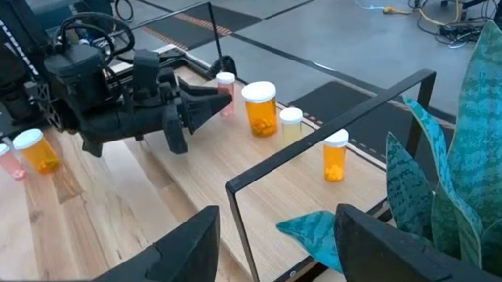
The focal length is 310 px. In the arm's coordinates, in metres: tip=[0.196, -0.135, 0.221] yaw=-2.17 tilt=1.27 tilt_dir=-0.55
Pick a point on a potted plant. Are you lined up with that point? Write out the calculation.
Potted plant: pixel (480, 173)
Spot straight below the gripper: below the image
Offset right in the image ≈ 0.127 m
Offset up in the image ≈ 0.077 m
Image right, in the arm's axes = (cos(yaw), sin(yaw)) = (cos(-2.17), sin(-2.17)) = (-0.564, -0.826)
Image up, in the arm's axes = (-sin(yaw), cos(yaw)) = (0.826, -0.564)
Move = offset right * image right + offset up * image up = 0.127 * (-0.564, -0.826) + 0.077 * (0.826, -0.564) = (-0.008, -0.148) m
New position = tip + move = (0.196, -0.135) + (-0.008, -0.148) = (0.188, -0.283) m
Length of the move = sqrt((-0.008)^2 + (-0.148)^2) = 0.148 m
Lined up (within 0.02 m)? 0.148 >= 0.02, so no
